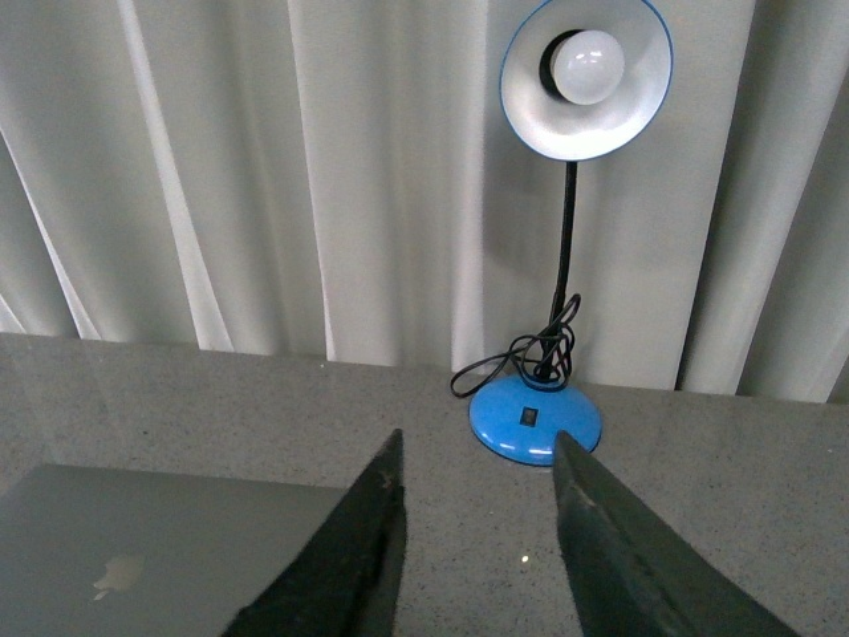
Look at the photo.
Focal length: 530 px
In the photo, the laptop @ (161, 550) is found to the left of the gripper.
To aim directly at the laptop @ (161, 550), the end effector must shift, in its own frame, down.
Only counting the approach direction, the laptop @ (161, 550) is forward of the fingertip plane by 19.7 centimetres.
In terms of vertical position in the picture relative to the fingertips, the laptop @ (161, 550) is further down.
